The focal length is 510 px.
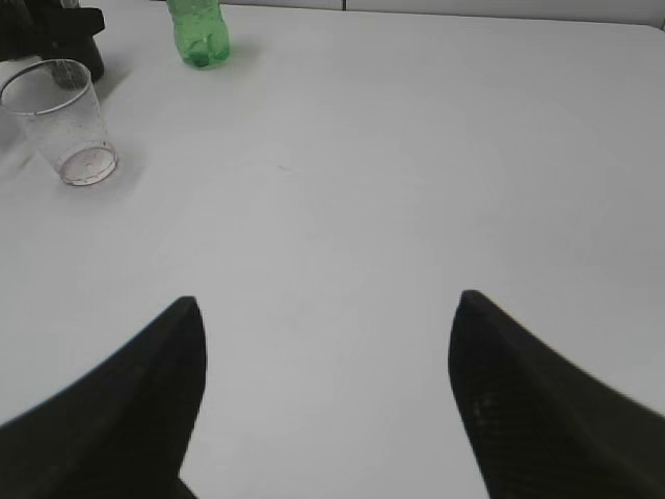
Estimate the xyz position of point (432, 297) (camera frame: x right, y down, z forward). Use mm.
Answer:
(74, 51, 384)

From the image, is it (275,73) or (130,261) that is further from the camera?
(275,73)

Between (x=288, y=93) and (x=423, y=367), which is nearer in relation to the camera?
(x=423, y=367)

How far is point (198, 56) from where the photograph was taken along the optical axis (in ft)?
1.88

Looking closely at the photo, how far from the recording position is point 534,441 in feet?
0.27

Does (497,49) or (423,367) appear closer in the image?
(423,367)

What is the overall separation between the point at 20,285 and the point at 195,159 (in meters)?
0.18

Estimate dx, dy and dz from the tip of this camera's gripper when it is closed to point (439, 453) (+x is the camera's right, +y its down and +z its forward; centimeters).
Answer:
(6.5, 11.1, 19.4)

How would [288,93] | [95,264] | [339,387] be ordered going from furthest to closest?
[288,93] → [95,264] → [339,387]

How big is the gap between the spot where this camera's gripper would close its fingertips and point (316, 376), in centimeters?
24.0

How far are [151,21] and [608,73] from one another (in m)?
0.54

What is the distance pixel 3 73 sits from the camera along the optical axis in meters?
0.59

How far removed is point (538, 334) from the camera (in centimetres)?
36.2

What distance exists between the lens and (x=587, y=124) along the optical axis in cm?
49.9

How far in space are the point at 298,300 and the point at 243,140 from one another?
0.19 m

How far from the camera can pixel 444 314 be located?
0.38 metres

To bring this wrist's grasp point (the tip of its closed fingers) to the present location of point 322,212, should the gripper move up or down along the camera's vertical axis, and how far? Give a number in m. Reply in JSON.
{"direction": "up", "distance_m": 0.041}

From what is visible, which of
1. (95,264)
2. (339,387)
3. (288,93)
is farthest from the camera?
(288,93)

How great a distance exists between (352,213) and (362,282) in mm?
70

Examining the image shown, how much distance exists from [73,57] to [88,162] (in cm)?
14.7

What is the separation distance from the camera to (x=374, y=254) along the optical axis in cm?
41.1

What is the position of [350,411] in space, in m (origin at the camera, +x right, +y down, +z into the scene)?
(0.010, 0.118, 0.334)

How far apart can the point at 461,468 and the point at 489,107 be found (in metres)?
0.35

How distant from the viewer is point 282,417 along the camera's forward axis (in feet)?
1.09

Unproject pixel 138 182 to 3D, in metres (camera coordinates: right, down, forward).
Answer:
(-0.181, -0.044, 0.473)

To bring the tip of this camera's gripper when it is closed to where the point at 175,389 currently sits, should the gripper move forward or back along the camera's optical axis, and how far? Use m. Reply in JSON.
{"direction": "back", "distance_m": 0.023}

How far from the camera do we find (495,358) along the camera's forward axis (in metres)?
0.10
